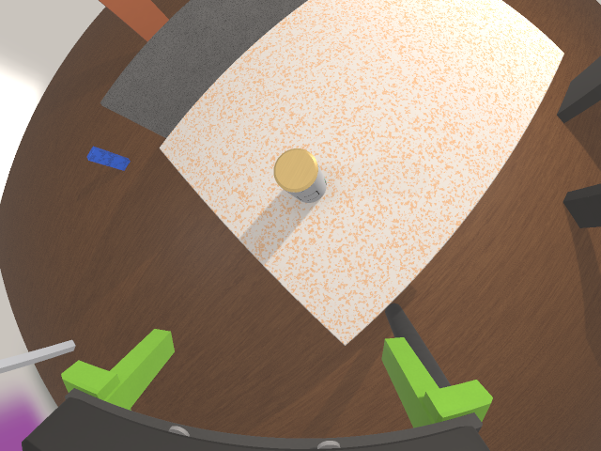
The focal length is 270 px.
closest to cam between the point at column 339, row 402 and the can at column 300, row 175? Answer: I'd say the can at column 300, row 175.
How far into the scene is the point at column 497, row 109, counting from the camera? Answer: Close to 41.8 cm.
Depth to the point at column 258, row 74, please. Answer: Roughly 52.8 cm.
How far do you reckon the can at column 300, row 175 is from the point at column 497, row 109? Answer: I'd say 45.7 cm.
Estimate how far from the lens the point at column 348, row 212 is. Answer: 47.4 cm, roughly.
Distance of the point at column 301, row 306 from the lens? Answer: I'd estimate 140.0 cm.
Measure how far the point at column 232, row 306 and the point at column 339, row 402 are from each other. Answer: 86.8 cm or so.
